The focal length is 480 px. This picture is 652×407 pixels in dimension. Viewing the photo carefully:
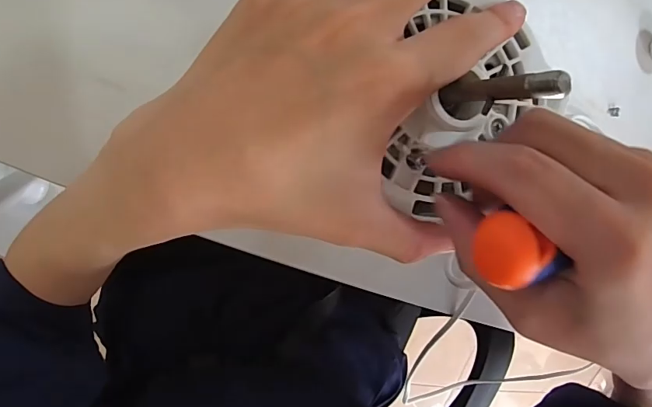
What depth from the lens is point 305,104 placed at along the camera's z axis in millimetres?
160

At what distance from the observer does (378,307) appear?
0.581m

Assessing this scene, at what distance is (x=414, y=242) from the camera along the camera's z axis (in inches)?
7.92

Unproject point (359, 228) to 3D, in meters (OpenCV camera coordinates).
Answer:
(0.013, 0.010, 0.186)

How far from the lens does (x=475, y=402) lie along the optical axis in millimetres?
599

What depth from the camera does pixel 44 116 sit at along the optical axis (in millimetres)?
273

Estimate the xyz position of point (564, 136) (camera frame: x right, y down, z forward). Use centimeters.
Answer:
(8.3, -2.2, 15.0)

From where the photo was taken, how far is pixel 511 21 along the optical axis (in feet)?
0.627

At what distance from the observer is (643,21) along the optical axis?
0.446m

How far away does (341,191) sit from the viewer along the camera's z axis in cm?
17.7

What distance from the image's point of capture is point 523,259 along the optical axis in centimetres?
14.9

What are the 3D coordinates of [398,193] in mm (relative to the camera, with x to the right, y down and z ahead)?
(32, -4, 208)
